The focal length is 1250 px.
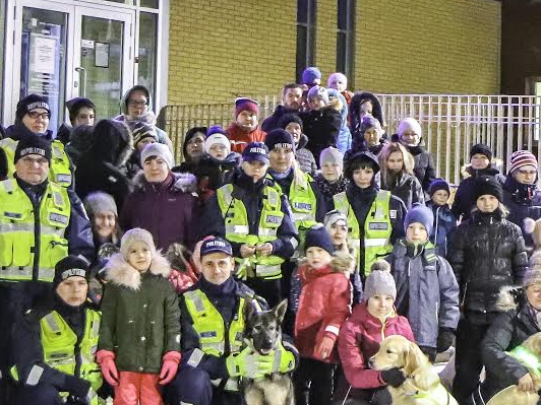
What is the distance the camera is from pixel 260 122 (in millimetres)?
15026

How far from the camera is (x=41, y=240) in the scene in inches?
329

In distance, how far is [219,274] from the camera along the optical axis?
8.35m

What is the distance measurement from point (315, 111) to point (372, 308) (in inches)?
166

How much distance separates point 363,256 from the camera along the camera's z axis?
977 cm

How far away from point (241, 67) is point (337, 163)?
1033cm

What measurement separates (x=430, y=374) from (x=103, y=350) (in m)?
2.16

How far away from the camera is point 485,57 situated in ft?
87.2

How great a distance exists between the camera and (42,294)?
27.3ft

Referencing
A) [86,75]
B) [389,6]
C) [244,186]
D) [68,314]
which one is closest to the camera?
[68,314]

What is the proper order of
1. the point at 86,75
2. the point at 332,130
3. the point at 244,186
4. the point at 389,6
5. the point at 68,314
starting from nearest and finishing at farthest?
the point at 68,314
the point at 244,186
the point at 332,130
the point at 86,75
the point at 389,6

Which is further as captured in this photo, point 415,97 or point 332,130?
point 415,97

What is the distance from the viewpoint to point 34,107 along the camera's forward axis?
9191 millimetres

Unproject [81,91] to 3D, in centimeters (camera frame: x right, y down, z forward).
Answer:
(-265, -158, 1788)

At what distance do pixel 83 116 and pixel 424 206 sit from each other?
312 centimetres

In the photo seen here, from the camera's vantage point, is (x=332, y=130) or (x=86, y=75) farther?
(x=86, y=75)

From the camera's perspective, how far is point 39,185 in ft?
27.6

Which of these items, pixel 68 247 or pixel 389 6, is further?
pixel 389 6

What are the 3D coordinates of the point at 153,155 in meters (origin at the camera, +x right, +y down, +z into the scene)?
(-0.88, -0.36, 9.52)

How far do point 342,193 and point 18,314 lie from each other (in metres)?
2.83

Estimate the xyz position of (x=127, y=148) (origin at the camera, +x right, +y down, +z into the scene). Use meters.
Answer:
(-1.15, -0.44, 10.23)

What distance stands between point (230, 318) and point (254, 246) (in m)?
1.19

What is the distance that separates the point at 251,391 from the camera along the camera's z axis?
822 cm
